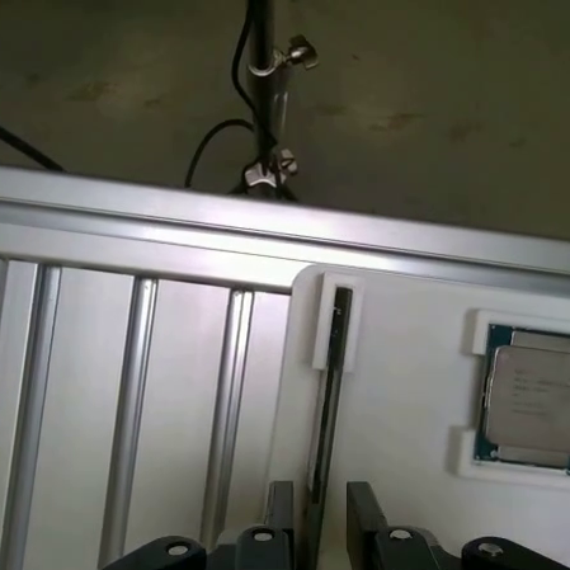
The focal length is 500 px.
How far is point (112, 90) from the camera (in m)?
1.071
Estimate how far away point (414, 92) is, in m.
1.093
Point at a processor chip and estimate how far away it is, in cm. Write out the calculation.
Position in the image: (541, 384)
Edges: (531, 465), (548, 333)
Span in the image = √((548 − 531)² + (465 − 333)²) = 133 px
Real span ≈ 5.1 cm
Depth = focal length × real span / span in the image = 500 × 5.1 / 133 = 19.2 cm
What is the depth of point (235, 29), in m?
1.088
